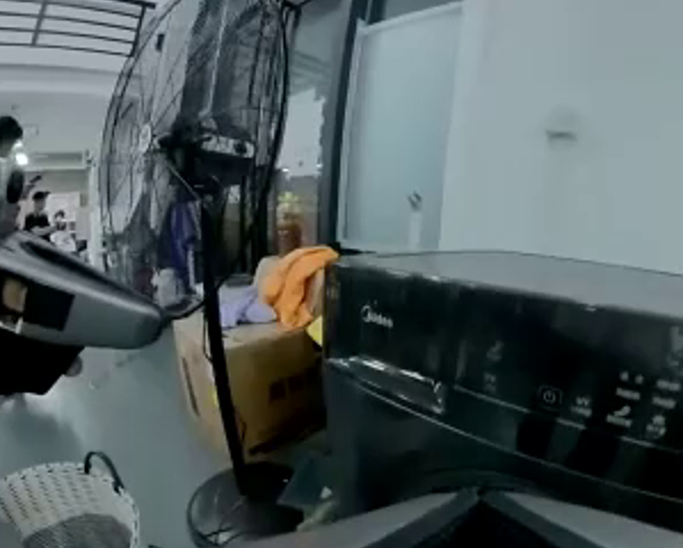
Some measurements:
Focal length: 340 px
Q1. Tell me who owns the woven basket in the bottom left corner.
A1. The photo can't show who owns the basket, so I can't tell.

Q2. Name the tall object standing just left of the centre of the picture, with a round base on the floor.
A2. It is a large pedestal fan with a black stand.

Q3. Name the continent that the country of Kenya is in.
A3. Africa

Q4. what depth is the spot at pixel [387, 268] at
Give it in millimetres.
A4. 350 mm

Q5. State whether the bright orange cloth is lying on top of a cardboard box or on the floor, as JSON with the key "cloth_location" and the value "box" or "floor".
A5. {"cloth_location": "box"}

